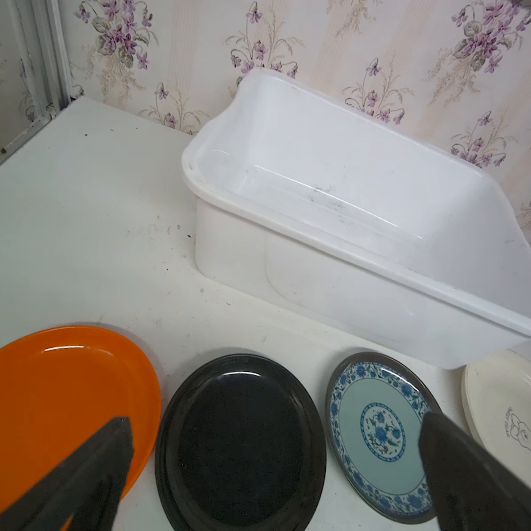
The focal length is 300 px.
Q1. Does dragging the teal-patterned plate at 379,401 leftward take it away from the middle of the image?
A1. no

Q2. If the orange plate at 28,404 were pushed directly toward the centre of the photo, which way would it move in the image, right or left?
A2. right

